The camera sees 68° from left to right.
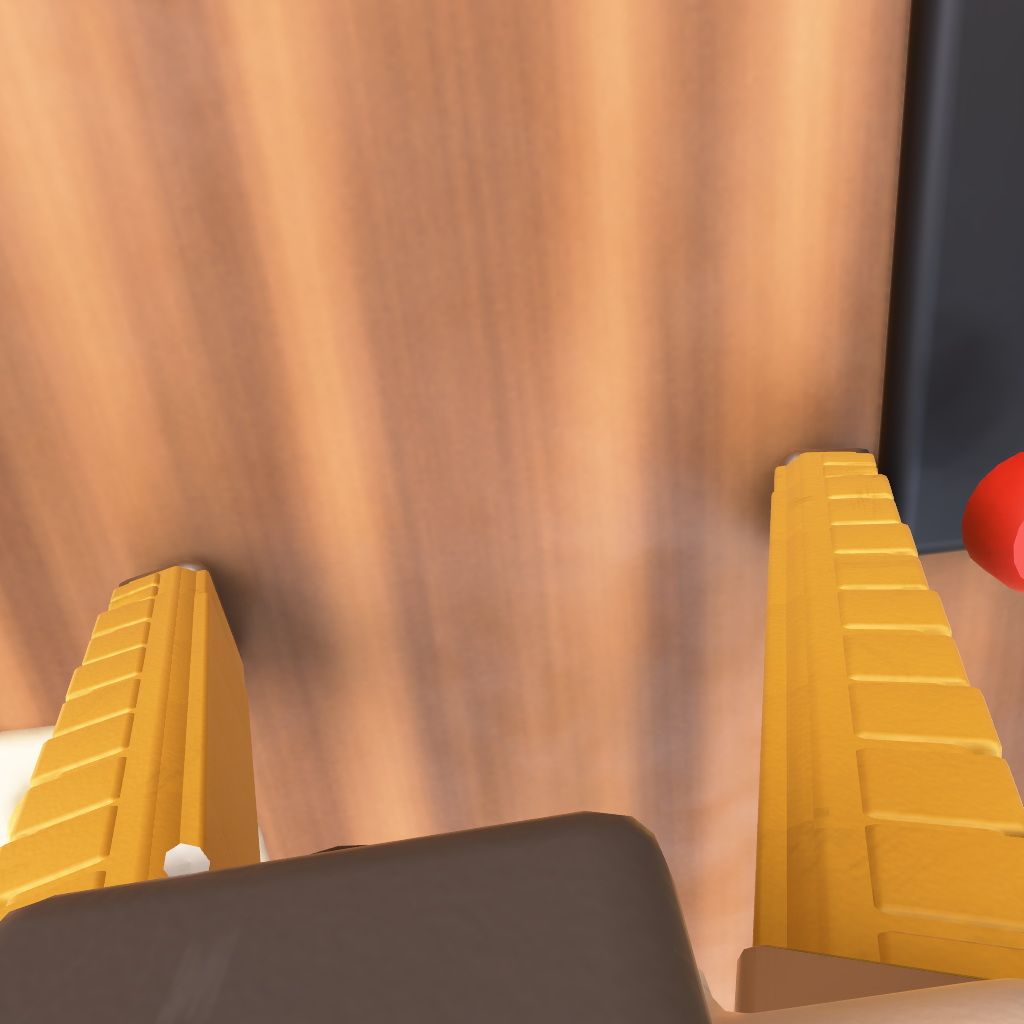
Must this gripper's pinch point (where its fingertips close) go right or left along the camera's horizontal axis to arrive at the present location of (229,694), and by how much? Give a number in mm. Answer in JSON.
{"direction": "left", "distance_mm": 47}

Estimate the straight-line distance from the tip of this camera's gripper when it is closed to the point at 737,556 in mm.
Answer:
55

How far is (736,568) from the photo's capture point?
17.4 cm

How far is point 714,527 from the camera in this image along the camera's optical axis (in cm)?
17.0

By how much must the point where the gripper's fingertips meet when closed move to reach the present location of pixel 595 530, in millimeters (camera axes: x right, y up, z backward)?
(22, 7, -1)

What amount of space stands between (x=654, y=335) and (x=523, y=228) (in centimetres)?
3.4

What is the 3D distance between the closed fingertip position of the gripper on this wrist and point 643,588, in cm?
3.5

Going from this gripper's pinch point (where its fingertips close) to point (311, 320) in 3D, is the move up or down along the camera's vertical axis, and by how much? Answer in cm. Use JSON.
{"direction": "up", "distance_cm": 4.9}

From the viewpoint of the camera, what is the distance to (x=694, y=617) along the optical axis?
0.587ft

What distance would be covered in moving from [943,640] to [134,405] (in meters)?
0.149

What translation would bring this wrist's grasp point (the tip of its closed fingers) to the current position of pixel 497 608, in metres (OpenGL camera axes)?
(0.000, -0.011, -0.007)

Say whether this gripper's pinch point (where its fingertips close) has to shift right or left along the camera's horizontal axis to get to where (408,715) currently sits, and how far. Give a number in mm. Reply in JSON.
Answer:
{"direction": "left", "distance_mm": 22}

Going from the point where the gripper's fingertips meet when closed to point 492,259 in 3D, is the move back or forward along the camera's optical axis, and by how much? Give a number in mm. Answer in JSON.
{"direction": "back", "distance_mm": 21}

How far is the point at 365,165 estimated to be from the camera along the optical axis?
140mm

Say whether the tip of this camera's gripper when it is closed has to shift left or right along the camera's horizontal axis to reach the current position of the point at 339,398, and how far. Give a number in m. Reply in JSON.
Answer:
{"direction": "left", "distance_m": 0.032}

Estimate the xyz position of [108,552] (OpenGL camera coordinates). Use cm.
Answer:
(-8.9, -0.9, -16.7)

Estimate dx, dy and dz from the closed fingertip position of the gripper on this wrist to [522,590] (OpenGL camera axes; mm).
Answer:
(6, -7, -5)

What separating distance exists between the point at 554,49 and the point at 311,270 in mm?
60

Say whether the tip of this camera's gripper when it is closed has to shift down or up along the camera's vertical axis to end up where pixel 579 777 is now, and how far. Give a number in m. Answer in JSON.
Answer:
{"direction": "down", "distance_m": 0.057}

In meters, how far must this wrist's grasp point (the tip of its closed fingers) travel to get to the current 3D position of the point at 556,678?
0.035
